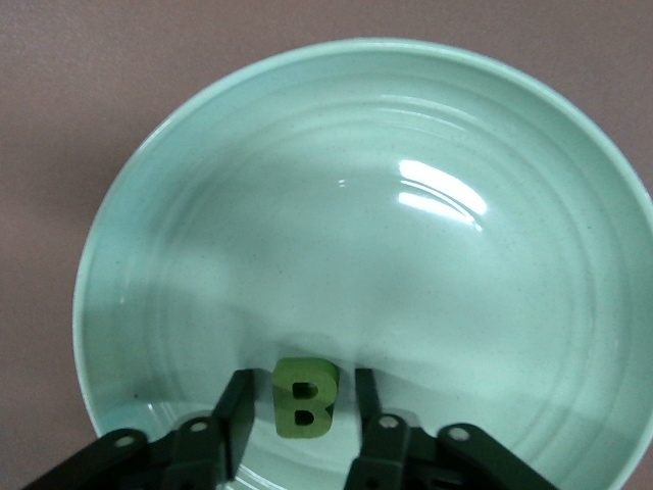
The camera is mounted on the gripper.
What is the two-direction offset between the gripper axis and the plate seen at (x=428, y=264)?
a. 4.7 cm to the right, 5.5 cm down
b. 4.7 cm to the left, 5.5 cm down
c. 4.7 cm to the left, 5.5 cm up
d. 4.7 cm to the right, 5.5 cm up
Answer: d
